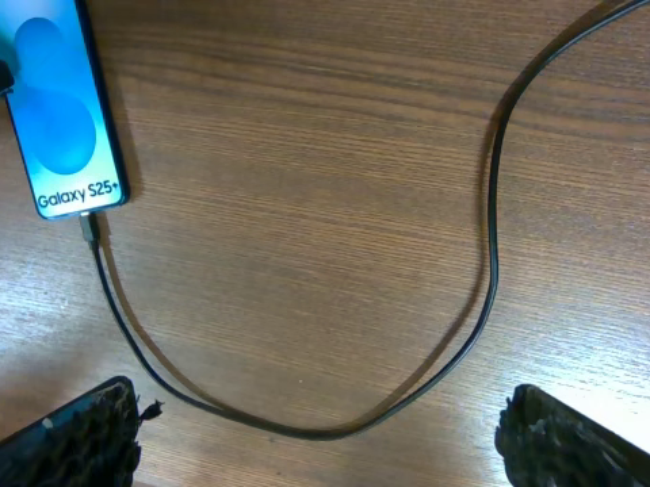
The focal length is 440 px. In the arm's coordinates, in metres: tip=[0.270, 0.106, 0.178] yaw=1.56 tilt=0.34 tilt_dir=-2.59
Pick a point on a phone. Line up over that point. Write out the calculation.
Phone: pixel (39, 33)
Going straight down, the gripper lands at: (382, 256)
Error right in the image ≈ -0.232 m
Error up in the image ≈ 0.144 m
Image right, in the arm's axes = (cos(yaw), sin(yaw)) = (cos(1.56), sin(1.56)) = (0.011, 1.000)
Image up, in the arm's axes = (-sin(yaw), cos(yaw)) = (-1.000, 0.011)
Move = error right × image right + error up × image up = -0.232 × (0.011, 1.000) + 0.144 × (-1.000, 0.011) = (-0.147, -0.230) m
New position = tip + move = (0.270, 0.106) + (-0.147, -0.230) = (0.123, -0.124) m
Length of the move = √((-0.147)² + (-0.230)²) = 0.273 m
Lined up before moving (within 0.02 m)? 0.273 ≥ 0.02, so no
